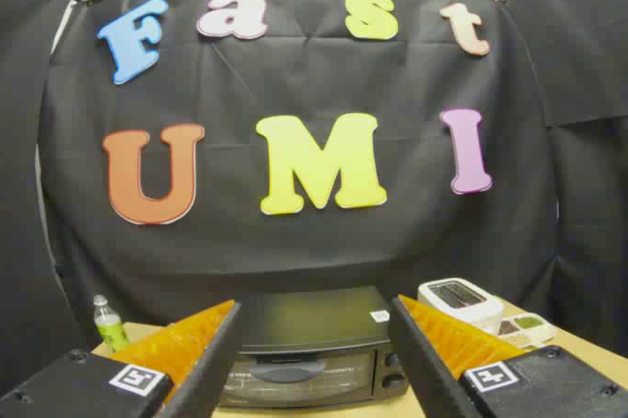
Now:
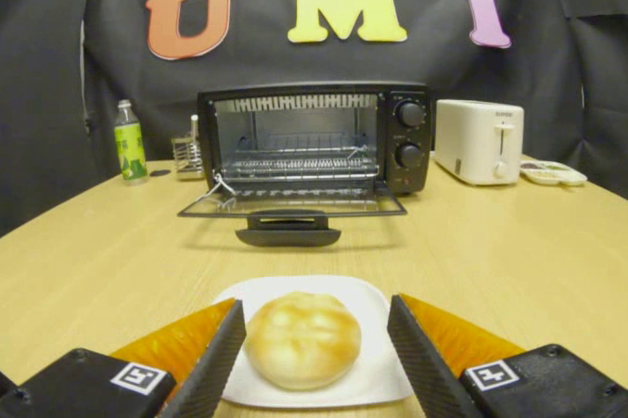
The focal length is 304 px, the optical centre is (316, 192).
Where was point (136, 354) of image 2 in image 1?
on the gripper
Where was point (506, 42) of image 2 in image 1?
[487, 183]
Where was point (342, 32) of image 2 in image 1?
[319, 200]
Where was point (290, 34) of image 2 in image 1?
[263, 205]
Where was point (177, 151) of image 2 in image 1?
hidden
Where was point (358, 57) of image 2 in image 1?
[336, 228]
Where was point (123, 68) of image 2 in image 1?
[87, 224]
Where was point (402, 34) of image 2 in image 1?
[381, 196]
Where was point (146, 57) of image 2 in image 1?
[109, 215]
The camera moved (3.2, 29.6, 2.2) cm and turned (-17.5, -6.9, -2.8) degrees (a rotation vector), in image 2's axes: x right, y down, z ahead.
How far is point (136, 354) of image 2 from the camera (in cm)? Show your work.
In image 1: it moves with the camera, so can't triangulate
Estimated depth ≈ 8.0 cm
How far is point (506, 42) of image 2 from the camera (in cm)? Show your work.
In image 1: (487, 183)
Lens distortion: too large to triangulate
Estimated depth ≈ 69.8 cm
